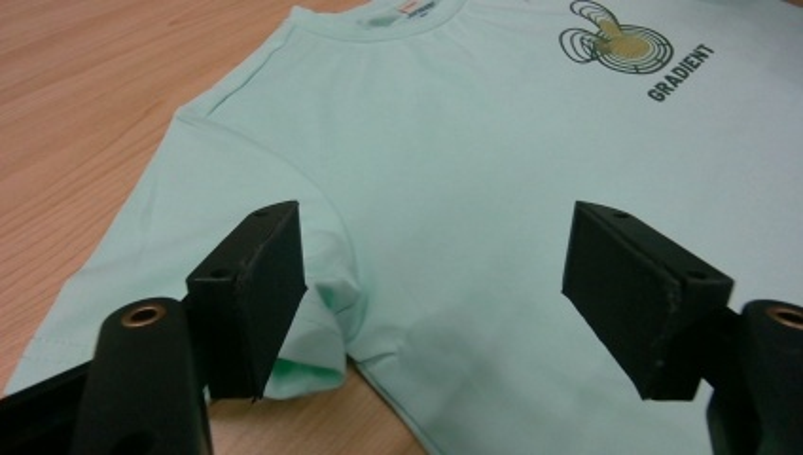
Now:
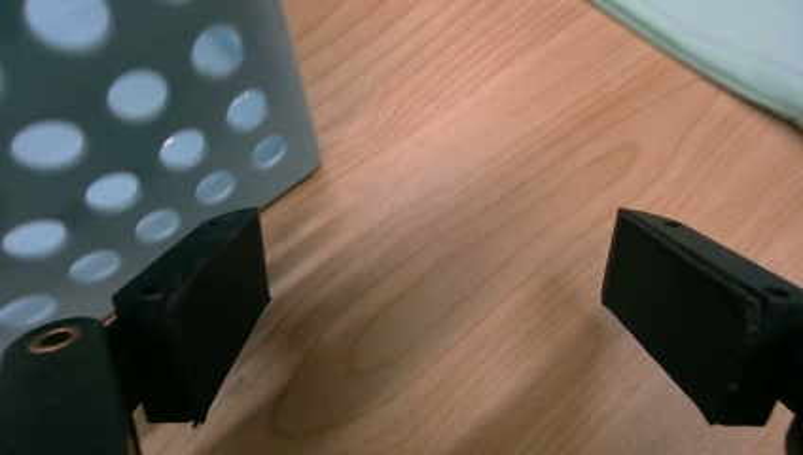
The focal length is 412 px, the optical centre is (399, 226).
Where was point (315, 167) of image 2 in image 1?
out of view
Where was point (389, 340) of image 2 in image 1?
out of view
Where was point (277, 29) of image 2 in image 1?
out of view
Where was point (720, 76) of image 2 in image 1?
out of view
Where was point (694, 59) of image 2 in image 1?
out of view
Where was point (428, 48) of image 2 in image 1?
out of view
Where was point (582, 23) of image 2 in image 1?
out of view
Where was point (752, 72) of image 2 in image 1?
out of view
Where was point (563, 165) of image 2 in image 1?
out of view
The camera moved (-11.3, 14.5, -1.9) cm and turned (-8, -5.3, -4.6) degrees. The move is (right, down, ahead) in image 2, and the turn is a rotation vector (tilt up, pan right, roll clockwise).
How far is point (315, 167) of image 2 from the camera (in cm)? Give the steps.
In image 1: out of view, so can't triangulate
Depth ~ 12.4 cm
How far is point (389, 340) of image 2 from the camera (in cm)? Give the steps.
In image 1: out of view, so can't triangulate
Depth ~ 10.8 cm
